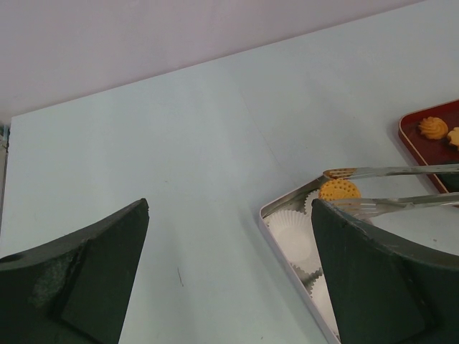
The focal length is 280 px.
Is the gripper to the left of the orange round at (337,189) in the image? Reply YES or NO.

YES

Could you tell me how far to the left or right the red tray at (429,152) is from the fingers?

30 cm to the right

What forward distance along the gripper's pointing direction separates the fingertips from the red tray?

21 cm

how far ahead of the gripper tips is the orange round at (337,189) along its axis

12 cm

